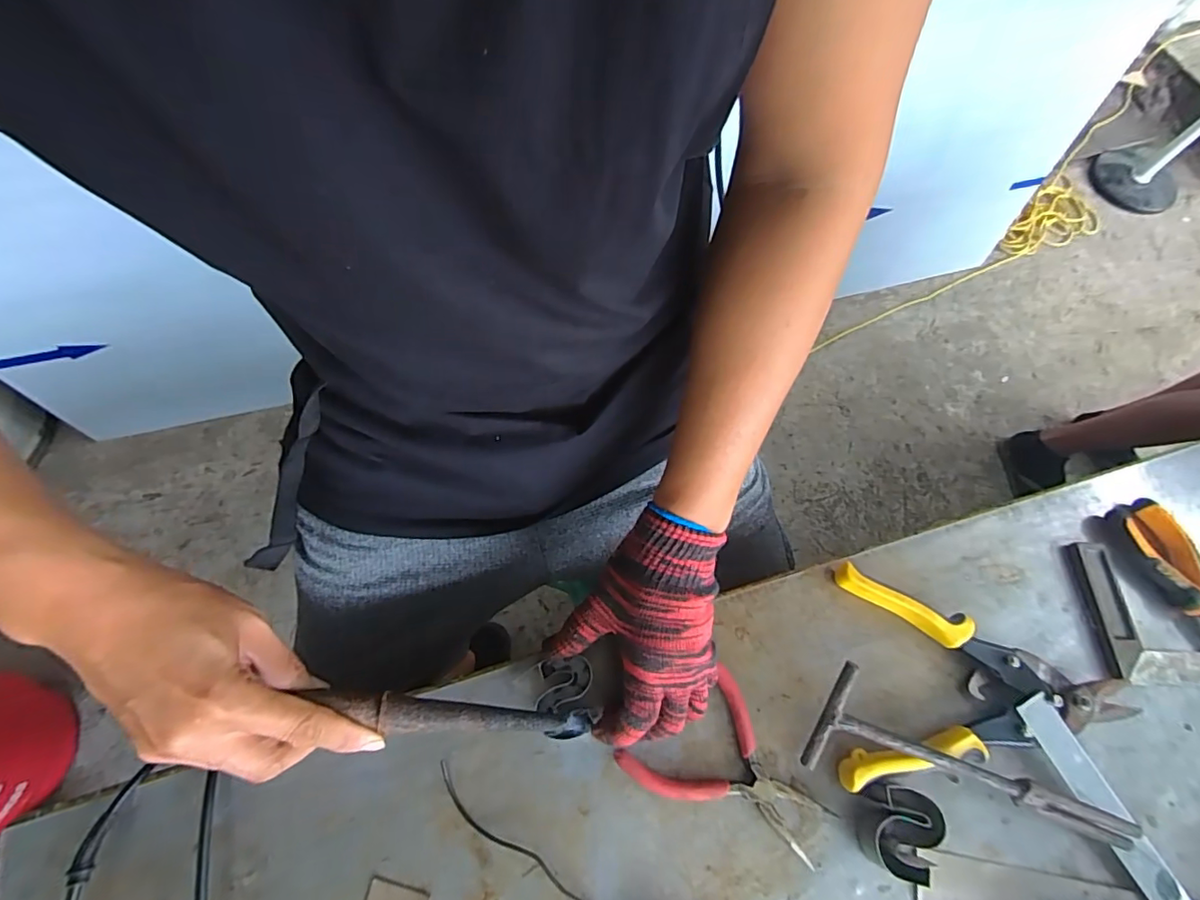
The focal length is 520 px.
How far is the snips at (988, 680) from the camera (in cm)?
40.1
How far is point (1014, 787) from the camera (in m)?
0.36
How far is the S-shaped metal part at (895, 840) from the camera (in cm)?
36.0
